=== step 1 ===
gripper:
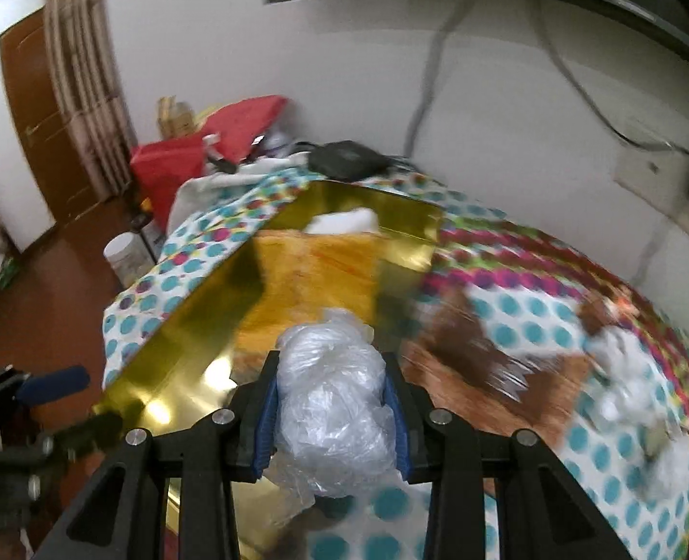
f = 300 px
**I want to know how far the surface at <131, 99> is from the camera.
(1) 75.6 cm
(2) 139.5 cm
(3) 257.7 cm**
(2) 139.5 cm

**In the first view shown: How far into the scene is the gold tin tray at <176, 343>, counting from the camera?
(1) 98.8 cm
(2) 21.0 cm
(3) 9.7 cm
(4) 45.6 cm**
(2) 21.0 cm

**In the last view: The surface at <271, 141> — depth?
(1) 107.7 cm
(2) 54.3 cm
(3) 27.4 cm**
(2) 54.3 cm

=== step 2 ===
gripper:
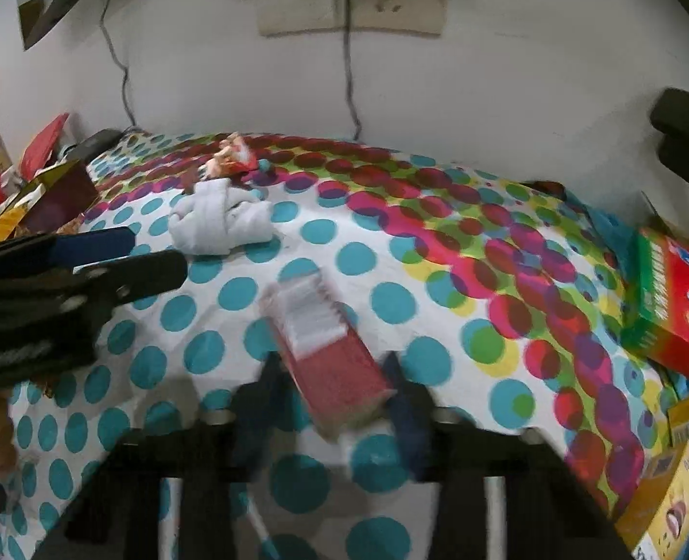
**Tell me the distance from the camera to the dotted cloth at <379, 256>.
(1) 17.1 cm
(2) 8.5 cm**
(1) 17.1 cm

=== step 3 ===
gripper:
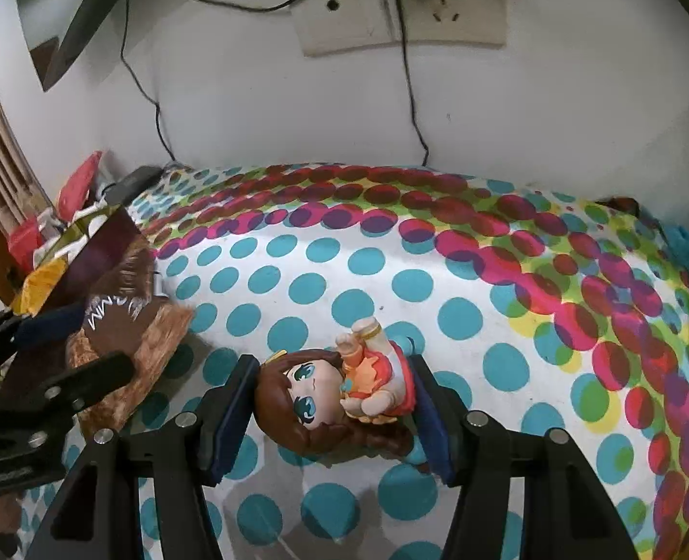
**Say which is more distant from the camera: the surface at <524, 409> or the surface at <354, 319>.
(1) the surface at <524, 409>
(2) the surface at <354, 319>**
(2) the surface at <354, 319>

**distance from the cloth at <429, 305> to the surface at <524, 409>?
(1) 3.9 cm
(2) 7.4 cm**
(2) 7.4 cm

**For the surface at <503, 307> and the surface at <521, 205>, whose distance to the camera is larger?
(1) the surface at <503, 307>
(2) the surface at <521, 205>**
(2) the surface at <521, 205>

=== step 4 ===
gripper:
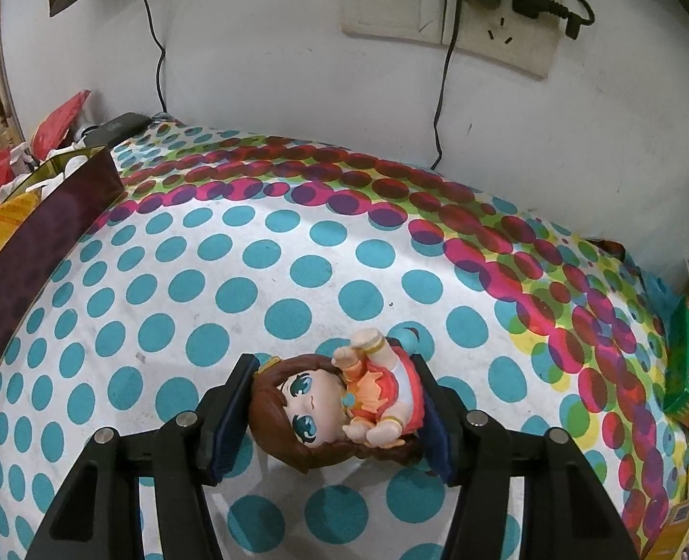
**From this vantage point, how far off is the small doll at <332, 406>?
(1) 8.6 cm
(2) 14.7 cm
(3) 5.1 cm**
(1) 8.6 cm

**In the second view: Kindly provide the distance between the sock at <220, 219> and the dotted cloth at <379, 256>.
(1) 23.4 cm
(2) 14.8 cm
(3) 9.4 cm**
(3) 9.4 cm

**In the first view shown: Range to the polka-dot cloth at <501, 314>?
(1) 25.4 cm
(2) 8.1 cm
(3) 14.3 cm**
(1) 25.4 cm

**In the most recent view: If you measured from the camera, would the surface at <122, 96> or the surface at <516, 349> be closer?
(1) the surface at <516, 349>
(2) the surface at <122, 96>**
(1) the surface at <516, 349>

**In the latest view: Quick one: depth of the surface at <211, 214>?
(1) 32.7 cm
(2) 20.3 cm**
(2) 20.3 cm

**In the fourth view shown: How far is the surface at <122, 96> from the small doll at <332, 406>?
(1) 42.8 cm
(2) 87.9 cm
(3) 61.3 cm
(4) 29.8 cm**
(3) 61.3 cm

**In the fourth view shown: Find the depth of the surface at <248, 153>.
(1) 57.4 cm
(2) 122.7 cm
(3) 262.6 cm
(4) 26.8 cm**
(4) 26.8 cm

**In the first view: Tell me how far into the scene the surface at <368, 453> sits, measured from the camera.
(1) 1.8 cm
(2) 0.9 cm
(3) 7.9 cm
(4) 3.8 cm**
(3) 7.9 cm

